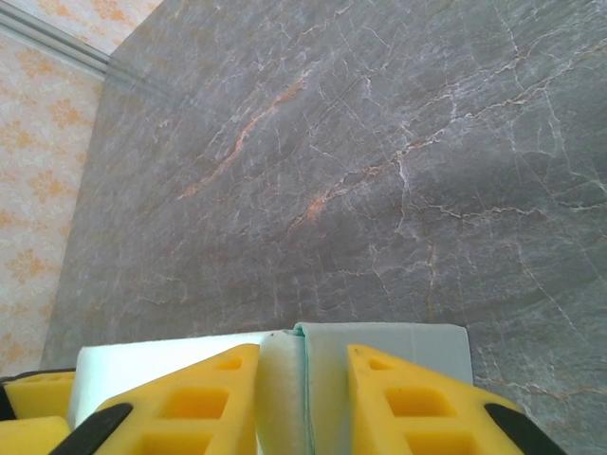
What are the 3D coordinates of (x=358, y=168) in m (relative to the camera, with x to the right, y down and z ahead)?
(0.030, -0.033, 0.218)

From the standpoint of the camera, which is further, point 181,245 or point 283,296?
point 181,245

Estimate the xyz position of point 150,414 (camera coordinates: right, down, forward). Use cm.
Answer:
(-2.6, 3.2, 6.2)

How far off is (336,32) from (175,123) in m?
0.23

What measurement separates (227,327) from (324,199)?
12.1 centimetres

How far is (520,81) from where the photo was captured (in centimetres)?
16.5

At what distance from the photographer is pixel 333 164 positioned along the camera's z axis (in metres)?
0.23

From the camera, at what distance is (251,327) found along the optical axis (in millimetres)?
252

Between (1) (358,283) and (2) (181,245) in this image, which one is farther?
(2) (181,245)

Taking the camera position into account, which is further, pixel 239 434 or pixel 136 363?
pixel 136 363

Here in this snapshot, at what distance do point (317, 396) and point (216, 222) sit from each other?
0.794ft

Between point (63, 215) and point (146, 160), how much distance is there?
0.34 metres

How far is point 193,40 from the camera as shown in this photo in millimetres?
424

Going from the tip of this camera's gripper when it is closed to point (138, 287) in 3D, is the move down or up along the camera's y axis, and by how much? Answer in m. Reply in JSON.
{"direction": "down", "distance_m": 0.031}

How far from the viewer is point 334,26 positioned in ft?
0.85

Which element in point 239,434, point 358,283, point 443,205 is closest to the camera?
point 239,434

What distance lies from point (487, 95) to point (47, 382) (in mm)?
279

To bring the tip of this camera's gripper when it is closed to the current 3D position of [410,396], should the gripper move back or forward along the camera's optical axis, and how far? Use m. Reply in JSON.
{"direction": "back", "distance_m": 0.022}

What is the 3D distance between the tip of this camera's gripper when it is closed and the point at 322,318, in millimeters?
120

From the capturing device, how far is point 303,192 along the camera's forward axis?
9.66 inches

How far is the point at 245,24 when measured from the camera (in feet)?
1.15

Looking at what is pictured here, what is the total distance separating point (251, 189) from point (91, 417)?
0.23 meters

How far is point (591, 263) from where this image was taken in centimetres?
13.4

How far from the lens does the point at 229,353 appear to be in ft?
0.28

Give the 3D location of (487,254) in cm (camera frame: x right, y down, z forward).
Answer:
(7.8, 1.3, 15.9)

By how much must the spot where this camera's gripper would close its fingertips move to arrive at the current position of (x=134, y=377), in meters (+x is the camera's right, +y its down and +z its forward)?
(-0.067, 0.024, 0.048)

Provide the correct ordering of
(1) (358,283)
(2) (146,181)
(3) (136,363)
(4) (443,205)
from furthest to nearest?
(2) (146,181) > (1) (358,283) > (4) (443,205) > (3) (136,363)
